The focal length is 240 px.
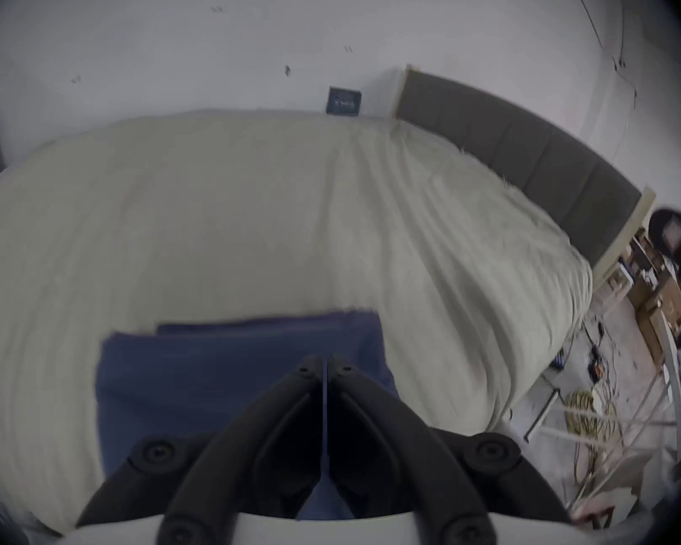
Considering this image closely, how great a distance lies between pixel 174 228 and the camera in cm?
25.4

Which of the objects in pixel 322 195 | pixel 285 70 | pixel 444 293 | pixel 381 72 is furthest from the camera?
pixel 381 72

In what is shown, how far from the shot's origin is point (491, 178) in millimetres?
623

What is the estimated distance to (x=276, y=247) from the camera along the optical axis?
0.900ft

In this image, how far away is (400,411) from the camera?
0.224 feet

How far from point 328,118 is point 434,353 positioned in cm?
92.2

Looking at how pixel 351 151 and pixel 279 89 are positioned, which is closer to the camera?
pixel 351 151

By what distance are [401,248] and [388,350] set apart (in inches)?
6.04

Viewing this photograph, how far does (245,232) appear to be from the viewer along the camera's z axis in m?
0.279

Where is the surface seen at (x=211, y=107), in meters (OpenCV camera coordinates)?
(-0.551, -0.712, 0.765)

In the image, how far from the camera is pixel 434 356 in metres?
0.228

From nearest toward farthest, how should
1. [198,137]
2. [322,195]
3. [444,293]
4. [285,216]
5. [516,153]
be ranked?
[444,293] → [285,216] → [322,195] → [198,137] → [516,153]

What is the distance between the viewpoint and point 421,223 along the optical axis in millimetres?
380

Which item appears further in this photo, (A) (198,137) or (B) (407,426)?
(A) (198,137)

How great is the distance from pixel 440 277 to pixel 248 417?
0.294m

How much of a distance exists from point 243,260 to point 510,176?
0.813 meters

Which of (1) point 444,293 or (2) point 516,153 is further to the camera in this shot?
(2) point 516,153

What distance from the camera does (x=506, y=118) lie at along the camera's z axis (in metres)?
0.565

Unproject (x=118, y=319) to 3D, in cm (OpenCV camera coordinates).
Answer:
(-21.3, 5.1, 16.3)

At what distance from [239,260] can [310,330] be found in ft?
0.394

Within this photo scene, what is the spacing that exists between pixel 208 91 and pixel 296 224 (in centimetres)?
93.9

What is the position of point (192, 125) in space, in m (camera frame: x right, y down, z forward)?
(-0.442, -0.440, 0.536)

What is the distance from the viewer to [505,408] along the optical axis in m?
0.216
